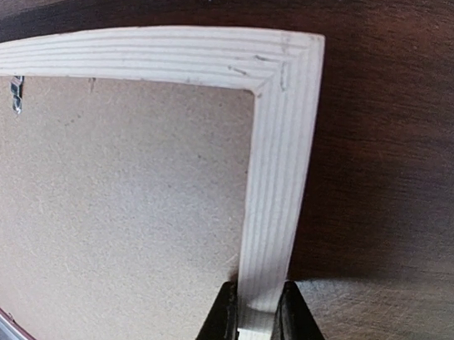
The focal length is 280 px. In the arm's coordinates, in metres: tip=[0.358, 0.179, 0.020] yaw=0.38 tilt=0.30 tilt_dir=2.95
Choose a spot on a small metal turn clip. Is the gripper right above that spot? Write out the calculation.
Small metal turn clip: at (17, 81)
Where the gripper would land: (258, 296)
Offset right in the picture ≈ -0.125 m
Offset up in the picture ≈ 0.084 m
Picture right, in the arm's axes = (cos(yaw), sin(yaw)) = (cos(0.38), sin(0.38)) = (0.929, 0.371)
Picture up, in the arm's axes = (-sin(yaw), cos(yaw)) = (-0.371, 0.929)
Move = offset right × picture right + offset up × picture up = -0.125 × (0.929, 0.371) + 0.084 × (-0.371, 0.929) = (-0.147, 0.032) m
Goal = tip + move = (0.358, 0.179) + (-0.147, 0.032) = (0.211, 0.211) m
Length of the move = √((-0.147)² + 0.032²) = 0.150 m
Lined up (within 0.02 m)? 0.150 ≥ 0.02, so no
